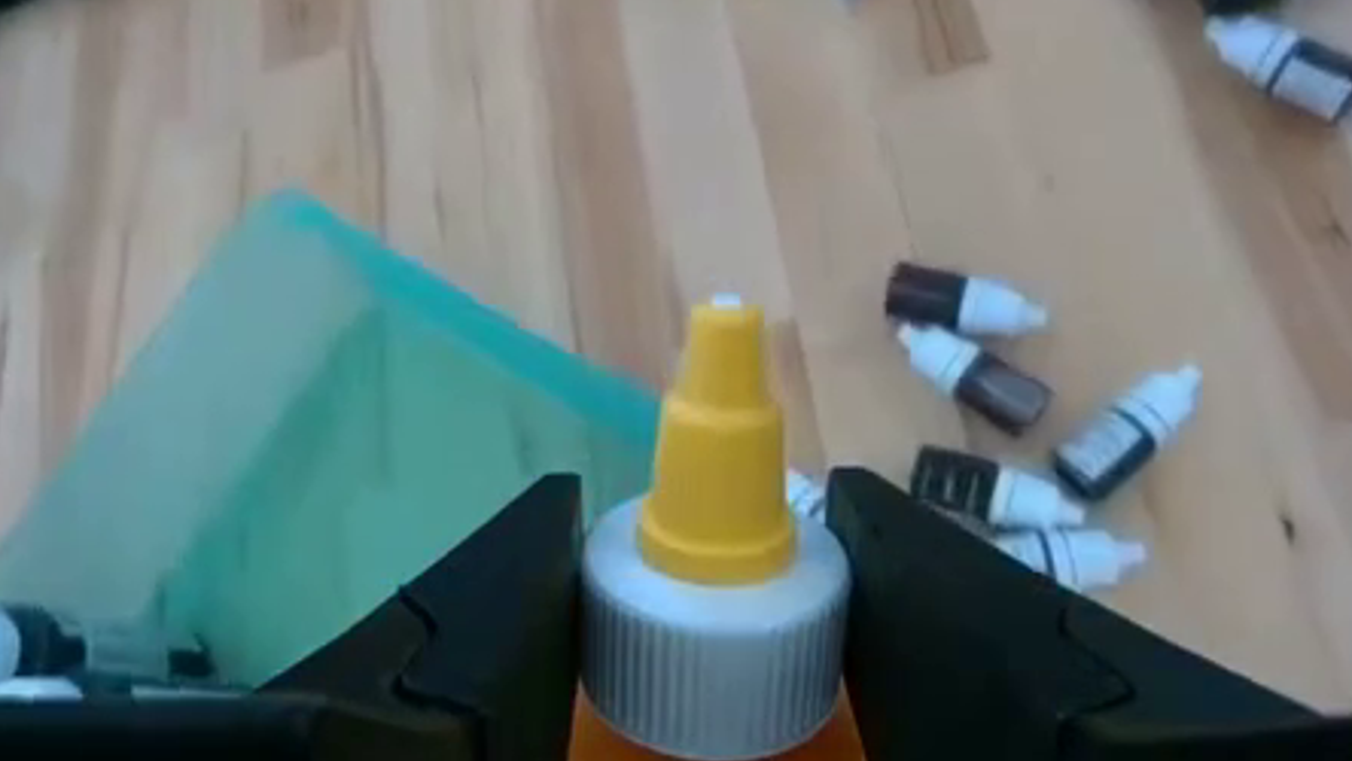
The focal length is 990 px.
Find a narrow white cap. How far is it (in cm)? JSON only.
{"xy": [994, 312], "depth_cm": 30.4}
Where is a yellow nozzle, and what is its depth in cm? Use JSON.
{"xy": [717, 528], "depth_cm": 8.9}
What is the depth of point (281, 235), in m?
0.345
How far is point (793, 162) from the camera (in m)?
0.360
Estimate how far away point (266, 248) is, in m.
0.346
